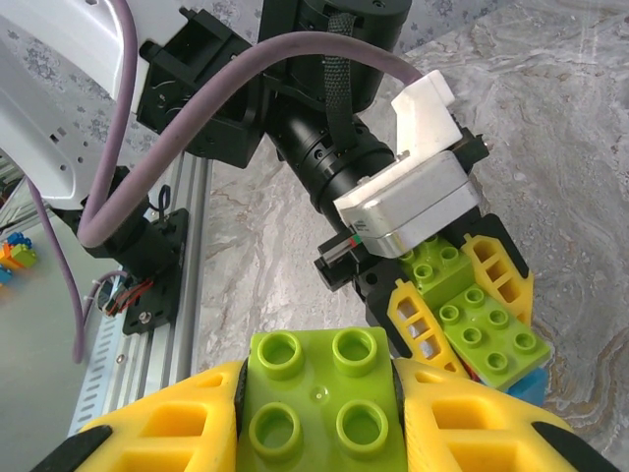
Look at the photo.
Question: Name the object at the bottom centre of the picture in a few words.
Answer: Green toy building block

Question: I need the length of the green toy block at 491,339.
Answer: about 4.8 cm

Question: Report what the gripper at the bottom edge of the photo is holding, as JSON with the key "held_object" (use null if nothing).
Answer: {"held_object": "green toy block"}

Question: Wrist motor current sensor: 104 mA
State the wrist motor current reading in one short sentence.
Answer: The wrist motor current reading is 104 mA.

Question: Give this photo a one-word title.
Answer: Robotics

